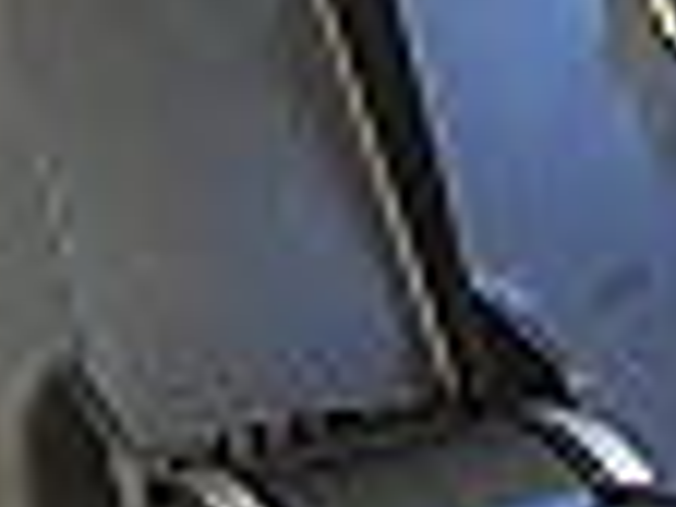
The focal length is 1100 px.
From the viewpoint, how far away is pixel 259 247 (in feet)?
1.716

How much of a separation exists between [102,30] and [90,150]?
0.067 m

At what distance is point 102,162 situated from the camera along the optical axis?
499mm

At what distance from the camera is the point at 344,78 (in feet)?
1.889

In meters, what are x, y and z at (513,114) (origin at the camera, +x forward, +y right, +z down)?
(0.573, 0.082, -0.067)

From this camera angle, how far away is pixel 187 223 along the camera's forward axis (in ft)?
1.669

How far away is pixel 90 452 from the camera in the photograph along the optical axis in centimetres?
39.2

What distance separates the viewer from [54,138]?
49.0 centimetres

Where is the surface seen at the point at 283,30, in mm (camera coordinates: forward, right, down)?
(574, -30, -113)

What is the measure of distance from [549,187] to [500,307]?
73 mm

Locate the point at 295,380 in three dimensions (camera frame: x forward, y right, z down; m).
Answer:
(0.509, -0.020, 0.059)

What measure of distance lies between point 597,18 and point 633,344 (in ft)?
0.562

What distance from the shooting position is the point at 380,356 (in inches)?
21.09

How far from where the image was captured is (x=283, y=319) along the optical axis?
0.517 meters

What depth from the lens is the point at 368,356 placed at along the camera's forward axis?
0.533 m
